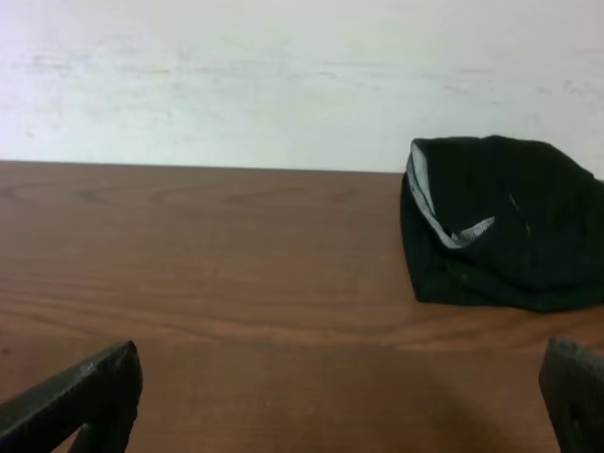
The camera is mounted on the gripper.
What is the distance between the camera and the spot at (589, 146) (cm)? Around 55.3 cm
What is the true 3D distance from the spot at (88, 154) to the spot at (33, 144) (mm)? Around 83 mm
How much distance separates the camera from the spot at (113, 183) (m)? Around 0.586 m
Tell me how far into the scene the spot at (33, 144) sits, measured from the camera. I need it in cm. Around 64.7 cm
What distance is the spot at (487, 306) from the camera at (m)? Around 0.353 m
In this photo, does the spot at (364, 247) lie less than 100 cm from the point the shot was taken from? Yes
